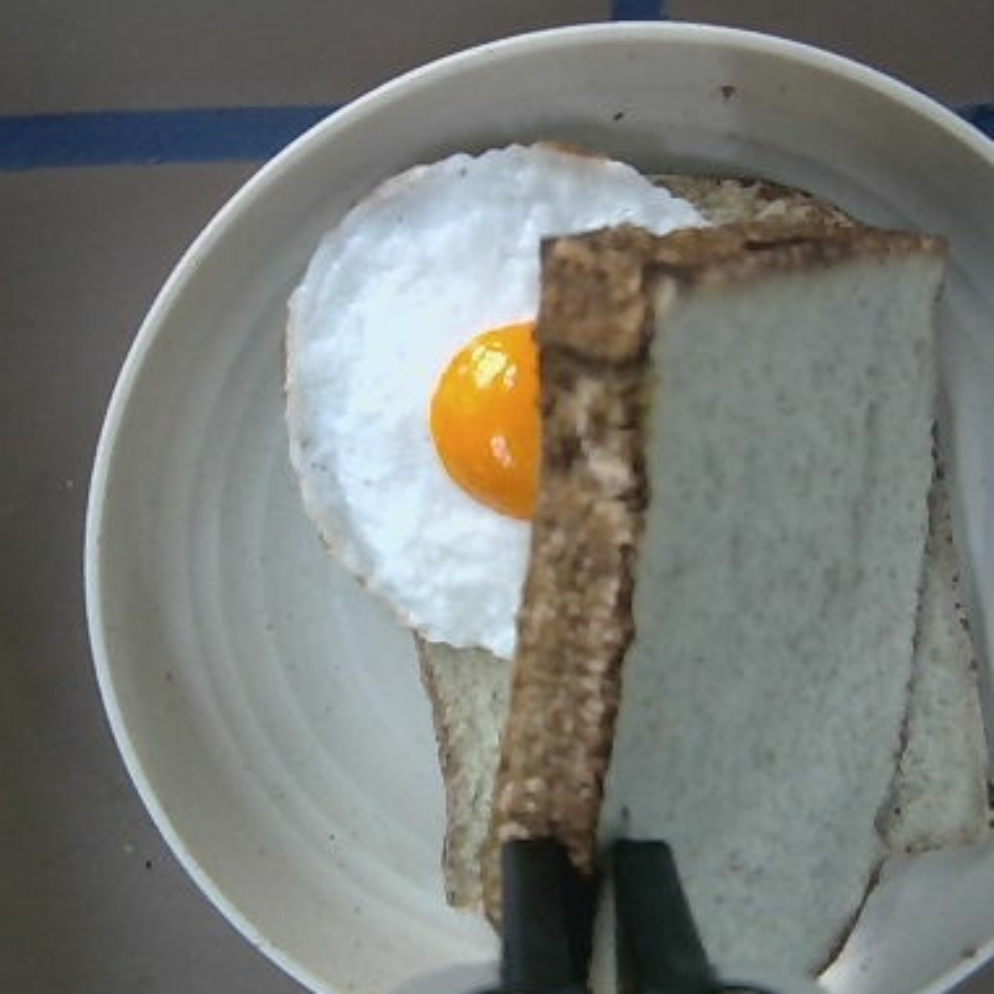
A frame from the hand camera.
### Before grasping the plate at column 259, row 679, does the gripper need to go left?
yes

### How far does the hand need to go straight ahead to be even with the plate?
8.3 centimetres

